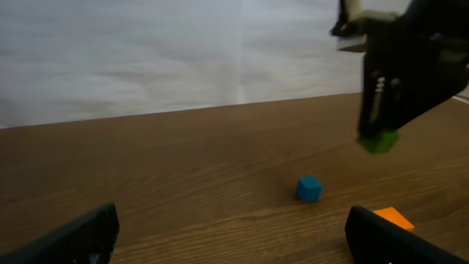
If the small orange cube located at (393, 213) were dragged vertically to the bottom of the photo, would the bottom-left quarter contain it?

no

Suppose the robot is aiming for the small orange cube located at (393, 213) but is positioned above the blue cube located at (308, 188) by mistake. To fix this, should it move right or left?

right

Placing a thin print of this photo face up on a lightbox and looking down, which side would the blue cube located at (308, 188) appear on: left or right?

right

